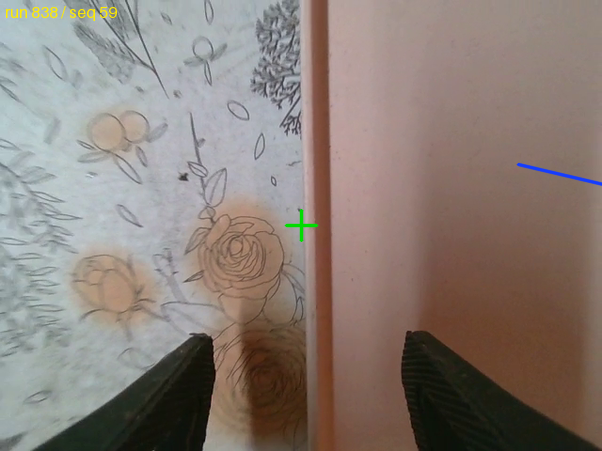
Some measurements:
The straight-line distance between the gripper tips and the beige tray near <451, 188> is 7.0 cm.
